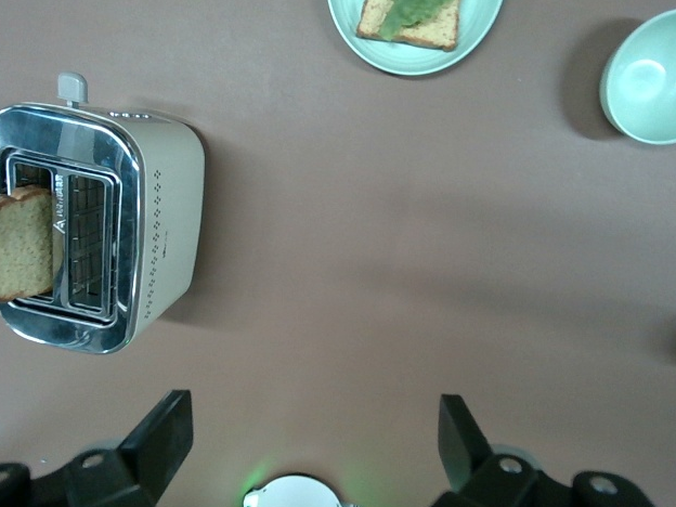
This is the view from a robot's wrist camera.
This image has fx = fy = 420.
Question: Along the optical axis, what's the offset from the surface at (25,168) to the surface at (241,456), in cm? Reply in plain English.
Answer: The camera's distance to the surface at (241,456) is greater than its distance to the surface at (25,168) by 29.2cm.

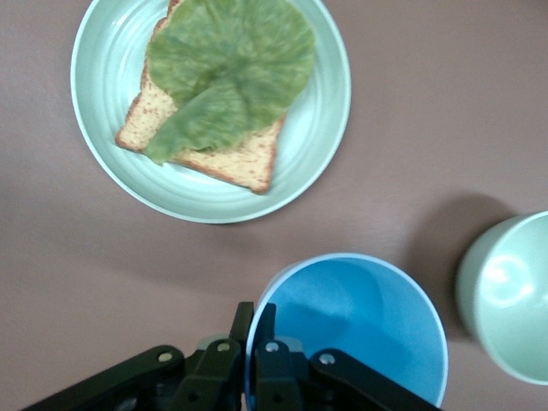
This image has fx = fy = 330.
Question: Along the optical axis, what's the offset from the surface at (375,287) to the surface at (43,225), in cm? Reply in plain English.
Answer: The camera's distance to the surface at (43,225) is greater than its distance to the surface at (375,287) by 9.1cm.

